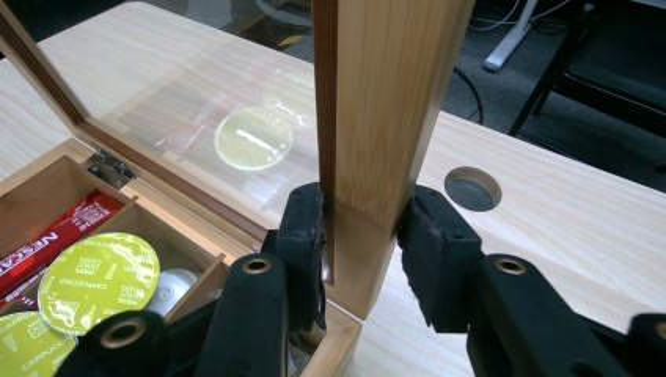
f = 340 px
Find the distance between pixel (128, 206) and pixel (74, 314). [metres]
0.062 m
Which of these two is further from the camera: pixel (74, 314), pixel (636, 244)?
Pixel (636, 244)
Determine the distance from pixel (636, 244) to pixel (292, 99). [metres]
0.337 m
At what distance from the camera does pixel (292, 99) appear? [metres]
0.375 m
